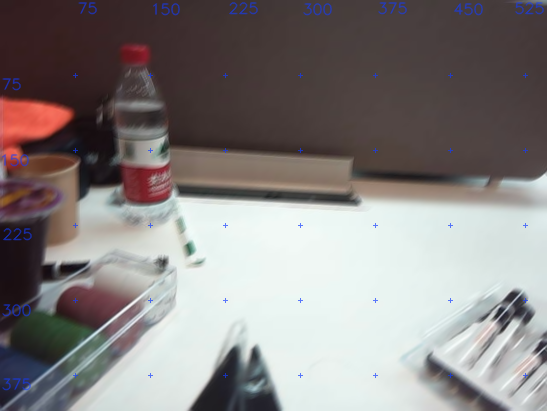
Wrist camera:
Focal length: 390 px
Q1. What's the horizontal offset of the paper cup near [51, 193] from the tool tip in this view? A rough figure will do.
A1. Left by 19 centimeters.

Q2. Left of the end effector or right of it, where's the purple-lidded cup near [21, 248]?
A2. Left.

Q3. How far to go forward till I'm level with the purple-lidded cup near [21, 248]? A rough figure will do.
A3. 18 centimeters.

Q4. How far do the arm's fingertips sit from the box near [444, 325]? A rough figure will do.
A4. 33 centimeters.

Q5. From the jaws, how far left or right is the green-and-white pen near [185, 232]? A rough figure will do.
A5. Left by 12 centimeters.

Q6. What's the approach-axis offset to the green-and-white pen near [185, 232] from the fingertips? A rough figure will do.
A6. 36 centimeters.

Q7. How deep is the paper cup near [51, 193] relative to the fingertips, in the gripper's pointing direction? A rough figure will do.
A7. 23 centimeters.

